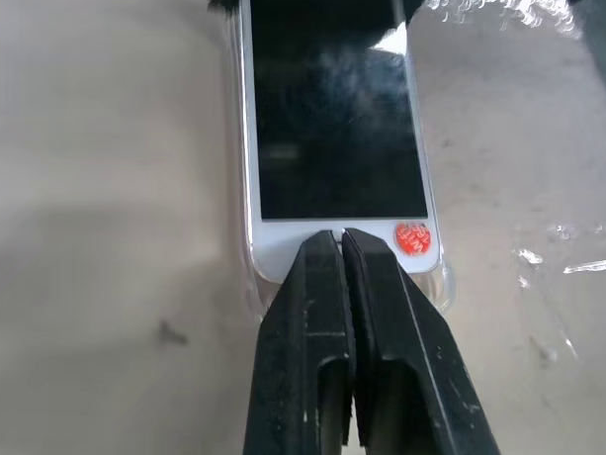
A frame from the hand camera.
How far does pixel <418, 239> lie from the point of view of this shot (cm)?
Somewhere near 11.1 cm.
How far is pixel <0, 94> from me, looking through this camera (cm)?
I'd estimate 10.6 cm.
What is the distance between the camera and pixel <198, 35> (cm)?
The depth is 12.7 cm.
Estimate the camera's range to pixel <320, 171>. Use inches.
Estimated at 4.3 in.
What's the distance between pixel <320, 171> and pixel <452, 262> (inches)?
roughly 1.9 in
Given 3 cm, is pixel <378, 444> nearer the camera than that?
No
